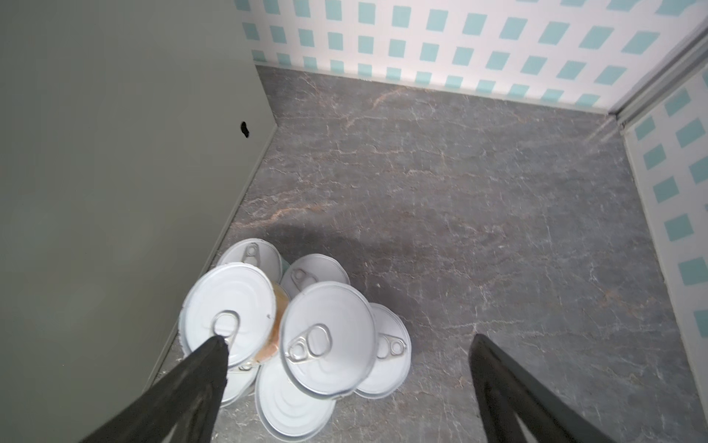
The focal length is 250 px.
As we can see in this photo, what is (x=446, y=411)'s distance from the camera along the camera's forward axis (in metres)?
0.260

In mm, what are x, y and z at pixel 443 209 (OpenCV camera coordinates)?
(140, -2, 362)

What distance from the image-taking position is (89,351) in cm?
21.0

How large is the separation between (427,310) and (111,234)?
326mm

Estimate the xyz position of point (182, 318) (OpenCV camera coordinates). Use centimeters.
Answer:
(-12.9, 7.8, 19.3)

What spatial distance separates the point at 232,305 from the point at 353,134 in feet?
1.052

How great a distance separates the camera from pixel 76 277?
0.191m

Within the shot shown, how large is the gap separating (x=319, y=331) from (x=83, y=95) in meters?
0.228

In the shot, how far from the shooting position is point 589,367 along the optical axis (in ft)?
0.898

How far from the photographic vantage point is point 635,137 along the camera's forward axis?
0.430m

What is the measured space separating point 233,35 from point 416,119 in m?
0.298

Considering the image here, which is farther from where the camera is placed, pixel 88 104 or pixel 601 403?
pixel 601 403

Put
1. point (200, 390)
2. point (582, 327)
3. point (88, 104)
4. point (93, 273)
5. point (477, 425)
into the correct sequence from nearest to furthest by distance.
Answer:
point (200, 390) → point (88, 104) → point (93, 273) → point (477, 425) → point (582, 327)

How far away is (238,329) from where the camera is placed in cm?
18.9

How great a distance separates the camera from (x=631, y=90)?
42.4cm

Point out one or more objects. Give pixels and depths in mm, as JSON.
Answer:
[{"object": "top pink can", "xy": [325, 337], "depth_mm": 185}]

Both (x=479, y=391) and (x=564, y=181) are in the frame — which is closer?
(x=479, y=391)

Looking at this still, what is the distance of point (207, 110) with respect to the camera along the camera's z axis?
0.919 feet
